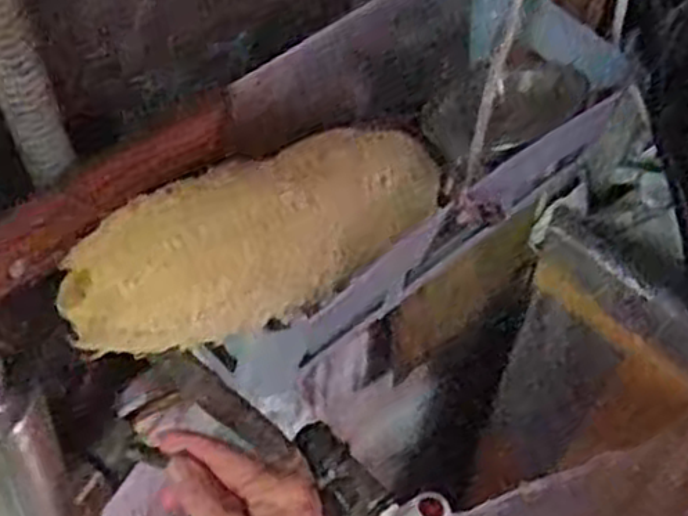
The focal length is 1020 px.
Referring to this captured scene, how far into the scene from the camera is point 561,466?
2.875 feet

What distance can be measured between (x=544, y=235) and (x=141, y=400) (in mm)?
380

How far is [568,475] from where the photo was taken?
0.85 metres

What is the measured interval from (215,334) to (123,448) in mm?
184

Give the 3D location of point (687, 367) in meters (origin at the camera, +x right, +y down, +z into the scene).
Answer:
(0.244, 0.078, 0.739)

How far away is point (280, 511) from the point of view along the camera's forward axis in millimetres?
466

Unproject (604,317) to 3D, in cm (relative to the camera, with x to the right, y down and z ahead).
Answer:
(19.7, 4.5, 78.5)

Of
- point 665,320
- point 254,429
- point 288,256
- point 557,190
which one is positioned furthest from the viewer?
point 557,190

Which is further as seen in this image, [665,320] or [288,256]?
[665,320]

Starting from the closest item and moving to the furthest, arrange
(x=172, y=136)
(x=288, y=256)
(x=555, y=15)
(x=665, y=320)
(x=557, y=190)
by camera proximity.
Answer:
(x=288, y=256) → (x=172, y=136) → (x=555, y=15) → (x=665, y=320) → (x=557, y=190)

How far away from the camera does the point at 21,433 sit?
0.40m

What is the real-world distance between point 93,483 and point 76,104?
0.690 feet

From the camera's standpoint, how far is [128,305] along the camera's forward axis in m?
0.33

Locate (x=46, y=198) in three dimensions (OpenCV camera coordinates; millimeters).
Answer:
(-114, -23, 384)

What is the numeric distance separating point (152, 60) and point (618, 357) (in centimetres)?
50.2

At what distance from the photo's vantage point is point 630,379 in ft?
2.58

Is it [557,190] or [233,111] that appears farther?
[557,190]

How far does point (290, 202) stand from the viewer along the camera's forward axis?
0.38 metres

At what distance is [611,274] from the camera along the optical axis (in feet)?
2.49

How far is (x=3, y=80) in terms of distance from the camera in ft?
1.14

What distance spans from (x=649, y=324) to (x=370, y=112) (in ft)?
1.14

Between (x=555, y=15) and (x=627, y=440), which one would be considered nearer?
(x=555, y=15)

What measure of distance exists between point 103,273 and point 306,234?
86mm
